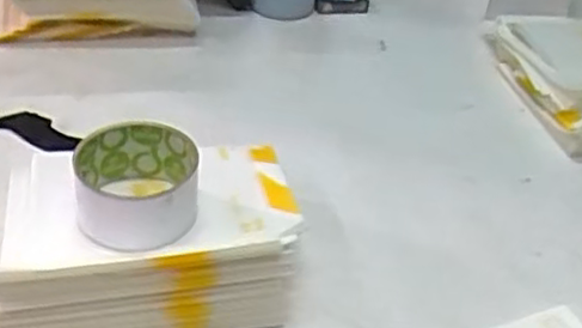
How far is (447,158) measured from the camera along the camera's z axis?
73.4 cm

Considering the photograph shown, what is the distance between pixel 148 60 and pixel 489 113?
0.362 metres

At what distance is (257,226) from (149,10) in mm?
372

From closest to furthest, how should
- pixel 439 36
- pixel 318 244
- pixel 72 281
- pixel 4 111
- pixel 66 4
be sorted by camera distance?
pixel 72 281, pixel 318 244, pixel 4 111, pixel 66 4, pixel 439 36

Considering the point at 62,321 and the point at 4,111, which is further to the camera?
the point at 4,111

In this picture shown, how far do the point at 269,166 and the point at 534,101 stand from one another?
0.325 meters

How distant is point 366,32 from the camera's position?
3.058ft

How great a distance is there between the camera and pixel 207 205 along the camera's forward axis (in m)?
0.564

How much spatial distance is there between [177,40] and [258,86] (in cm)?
12.2

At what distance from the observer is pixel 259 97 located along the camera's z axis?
2.625ft

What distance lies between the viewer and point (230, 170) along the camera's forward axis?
2.018 ft

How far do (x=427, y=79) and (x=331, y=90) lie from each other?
10.7cm

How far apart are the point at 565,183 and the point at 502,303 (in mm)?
179

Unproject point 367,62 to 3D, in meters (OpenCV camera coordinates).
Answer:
(0.084, -0.111, 0.873)

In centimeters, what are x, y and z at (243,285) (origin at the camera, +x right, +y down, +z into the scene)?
(-3.0, 7.5, 49.6)

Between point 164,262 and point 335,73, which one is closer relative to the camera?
point 164,262

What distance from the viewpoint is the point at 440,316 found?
56.4cm

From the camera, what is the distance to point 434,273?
60.3cm

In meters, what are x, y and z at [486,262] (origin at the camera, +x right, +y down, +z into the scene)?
(0.150, 0.075, 0.621)

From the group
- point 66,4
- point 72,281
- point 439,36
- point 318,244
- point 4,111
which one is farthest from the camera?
point 439,36

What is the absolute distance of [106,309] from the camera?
477mm

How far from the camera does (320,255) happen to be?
24.01 inches

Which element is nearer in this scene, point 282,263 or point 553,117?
point 282,263
